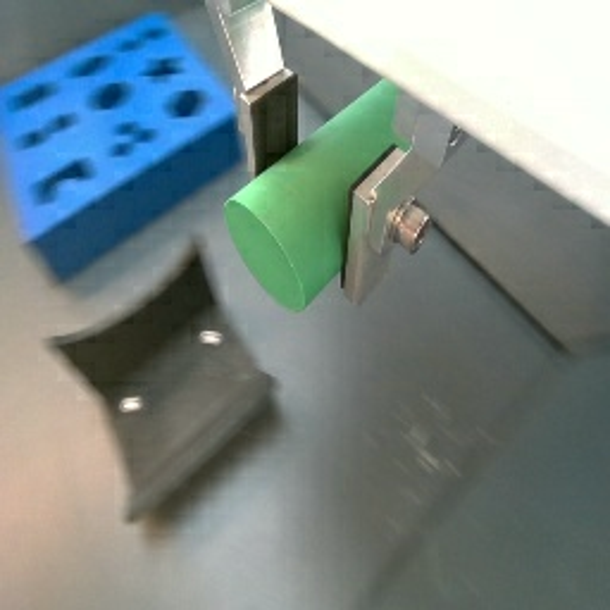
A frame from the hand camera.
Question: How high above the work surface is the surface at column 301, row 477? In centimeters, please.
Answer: 0.0

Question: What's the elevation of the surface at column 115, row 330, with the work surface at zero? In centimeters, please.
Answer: 5.2

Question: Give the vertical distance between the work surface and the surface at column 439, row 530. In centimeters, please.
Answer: 1.6

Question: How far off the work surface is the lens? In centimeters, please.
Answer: 28.8

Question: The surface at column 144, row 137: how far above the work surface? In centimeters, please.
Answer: 4.4

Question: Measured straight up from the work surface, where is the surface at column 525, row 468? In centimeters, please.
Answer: 2.8

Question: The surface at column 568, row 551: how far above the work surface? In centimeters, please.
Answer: 5.8

